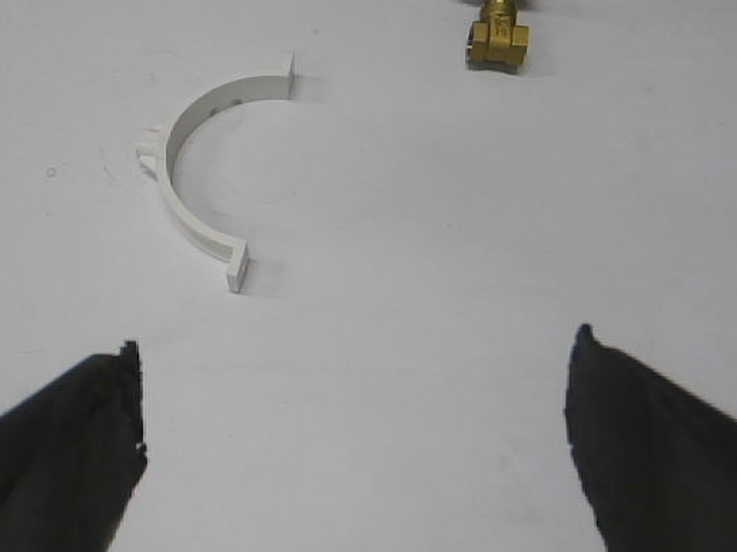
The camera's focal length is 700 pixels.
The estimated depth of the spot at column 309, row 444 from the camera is 12.9 inches.
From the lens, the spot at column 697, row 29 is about 18.6 inches away.
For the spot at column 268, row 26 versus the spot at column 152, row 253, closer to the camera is the spot at column 152, row 253.
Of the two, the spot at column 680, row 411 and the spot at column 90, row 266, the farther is the spot at column 90, row 266.
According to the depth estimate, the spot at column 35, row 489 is 3.2 inches from the camera.
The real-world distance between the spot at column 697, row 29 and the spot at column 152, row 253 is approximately 15.1 inches.
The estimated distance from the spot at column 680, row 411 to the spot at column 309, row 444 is 10.1 inches.
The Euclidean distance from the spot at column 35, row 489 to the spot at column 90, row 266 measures 11.7 inches.
